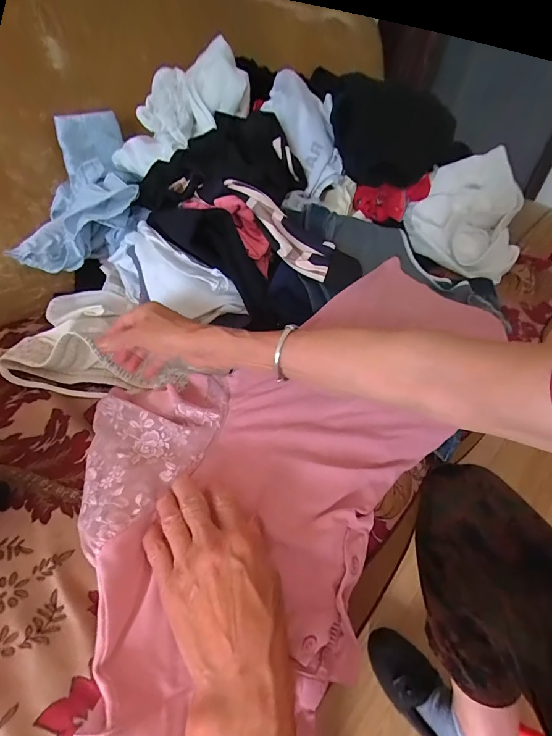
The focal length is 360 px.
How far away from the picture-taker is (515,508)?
0.40 m

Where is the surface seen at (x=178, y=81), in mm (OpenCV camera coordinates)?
(-155, -458, 582)

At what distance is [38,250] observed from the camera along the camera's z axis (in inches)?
20.40

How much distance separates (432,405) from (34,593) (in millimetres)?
330

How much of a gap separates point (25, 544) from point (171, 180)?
487 millimetres

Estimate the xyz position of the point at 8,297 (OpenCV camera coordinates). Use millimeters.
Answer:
(-386, -102, 527)

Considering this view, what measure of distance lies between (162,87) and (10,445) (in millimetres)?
564

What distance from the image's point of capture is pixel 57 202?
0.57 metres

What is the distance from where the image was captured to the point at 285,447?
0.37 meters

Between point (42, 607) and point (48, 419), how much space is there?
196mm

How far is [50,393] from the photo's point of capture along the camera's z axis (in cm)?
42.6

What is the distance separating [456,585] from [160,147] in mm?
727

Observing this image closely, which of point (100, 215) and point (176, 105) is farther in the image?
point (176, 105)

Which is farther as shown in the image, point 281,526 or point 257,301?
point 257,301

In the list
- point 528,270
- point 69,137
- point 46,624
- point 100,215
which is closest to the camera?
point 46,624

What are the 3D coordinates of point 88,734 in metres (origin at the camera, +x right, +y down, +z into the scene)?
(-0.101, 0.197, 0.196)

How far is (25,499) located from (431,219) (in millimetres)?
758

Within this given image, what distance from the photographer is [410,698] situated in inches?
21.40

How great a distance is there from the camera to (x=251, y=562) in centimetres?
24.4

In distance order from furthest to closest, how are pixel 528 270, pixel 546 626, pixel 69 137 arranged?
pixel 528 270
pixel 69 137
pixel 546 626

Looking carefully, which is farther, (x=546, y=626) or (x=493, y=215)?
(x=493, y=215)

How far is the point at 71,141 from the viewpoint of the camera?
22.78 inches

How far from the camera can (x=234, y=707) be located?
193mm
